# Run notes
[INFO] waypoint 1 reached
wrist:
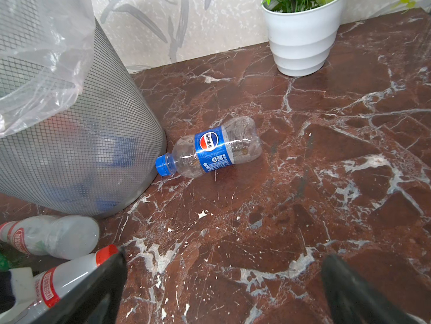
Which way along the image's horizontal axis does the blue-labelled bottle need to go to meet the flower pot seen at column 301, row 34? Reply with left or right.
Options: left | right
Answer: right
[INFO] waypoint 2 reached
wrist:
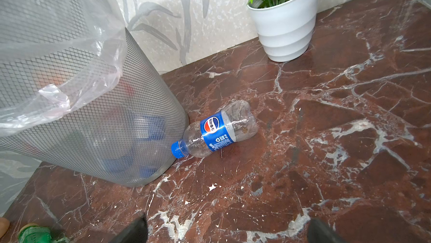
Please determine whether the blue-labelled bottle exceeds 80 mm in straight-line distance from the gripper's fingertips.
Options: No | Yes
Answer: Yes
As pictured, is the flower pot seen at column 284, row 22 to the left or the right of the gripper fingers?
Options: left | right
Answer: right
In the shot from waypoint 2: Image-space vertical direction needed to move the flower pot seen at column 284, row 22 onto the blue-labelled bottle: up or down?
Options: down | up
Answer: down
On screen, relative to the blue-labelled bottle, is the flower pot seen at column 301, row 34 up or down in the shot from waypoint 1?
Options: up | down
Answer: up
